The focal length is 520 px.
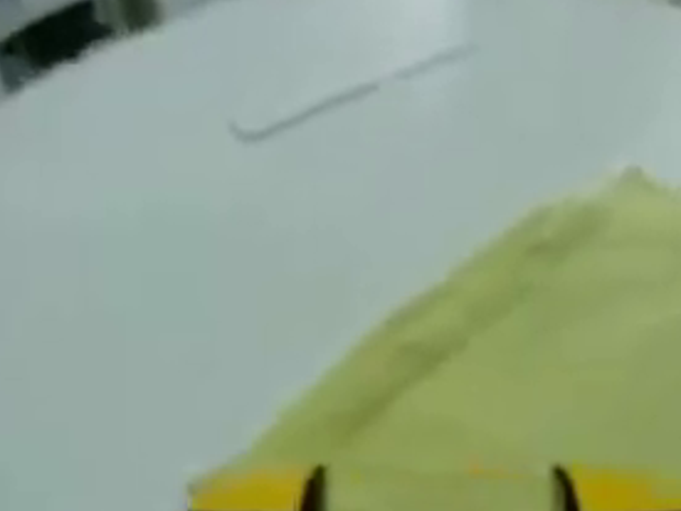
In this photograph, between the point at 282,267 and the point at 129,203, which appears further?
the point at 129,203

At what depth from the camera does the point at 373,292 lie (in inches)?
12.34

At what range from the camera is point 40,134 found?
2.009ft

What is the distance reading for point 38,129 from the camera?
0.628 m

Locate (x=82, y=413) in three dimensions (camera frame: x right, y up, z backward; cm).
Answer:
(-15.7, -9.2, -27.7)

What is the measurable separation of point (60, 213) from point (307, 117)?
0.258 m

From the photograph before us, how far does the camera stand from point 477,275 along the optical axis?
0.300 m

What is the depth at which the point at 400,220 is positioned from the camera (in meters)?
0.359

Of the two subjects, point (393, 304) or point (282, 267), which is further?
point (282, 267)

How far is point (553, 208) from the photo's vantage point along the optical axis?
0.330 m

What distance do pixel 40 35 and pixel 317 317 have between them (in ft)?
10.188

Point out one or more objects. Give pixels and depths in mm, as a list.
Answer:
- white worktop [70,287]: 365 mm
- thin pale strip [354,90]: 532 mm

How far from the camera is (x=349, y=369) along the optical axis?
10.45 inches

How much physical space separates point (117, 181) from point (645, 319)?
45.2 centimetres

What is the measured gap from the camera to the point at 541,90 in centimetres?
48.4

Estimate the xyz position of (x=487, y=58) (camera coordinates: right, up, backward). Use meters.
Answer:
(0.163, 0.229, -0.560)

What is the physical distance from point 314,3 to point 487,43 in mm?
373
